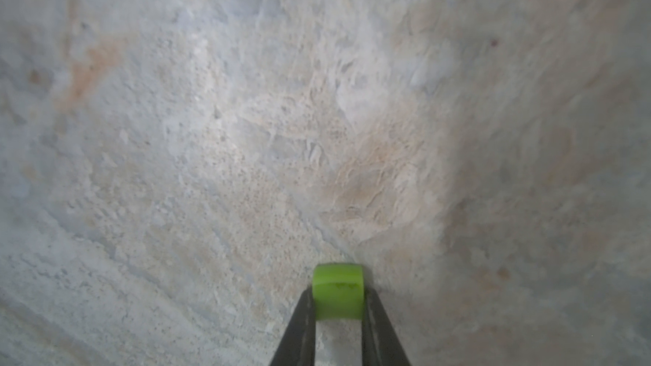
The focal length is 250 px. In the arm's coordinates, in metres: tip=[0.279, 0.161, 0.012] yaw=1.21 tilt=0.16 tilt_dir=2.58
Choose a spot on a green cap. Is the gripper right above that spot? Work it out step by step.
Green cap: at (339, 282)
Spot straight below the gripper: (339, 299)
Offset right in the picture: about 0.000 m
Offset up in the picture: about 0.012 m
Picture right, in the arm's axes = (cos(yaw), sin(yaw)) = (cos(1.21), sin(1.21)) = (0.353, 0.936)
Picture up, in the arm's axes = (-sin(yaw), cos(yaw)) = (-0.936, 0.353)
Move = offset right * picture right + offset up * picture up = 0.000 * (0.353, 0.936) + 0.012 * (-0.936, 0.353) = (-0.011, 0.004) m
Goal = tip + move = (0.279, 0.161) + (-0.011, 0.004) = (0.268, 0.165) m
Length of the move = sqrt((-0.011)^2 + 0.004^2) = 0.012 m
Lined up (within 0.02 m)? 0.012 < 0.02, so yes
